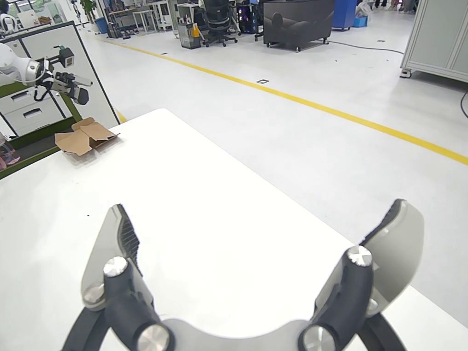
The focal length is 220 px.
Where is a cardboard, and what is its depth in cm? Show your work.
Location: (89, 134)
Edges: (61, 149), (102, 126)
Size in pixels = √((102 − 61)² + (149 − 126)²) = 47 px
Physical size ≈ 12.9 cm
Distance from the camera = focal length × physical size / size in pixels = 220 × 12.9 / 47 = 60.4 cm
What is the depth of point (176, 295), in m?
0.326
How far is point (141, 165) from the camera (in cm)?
55.5
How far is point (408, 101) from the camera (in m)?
2.028
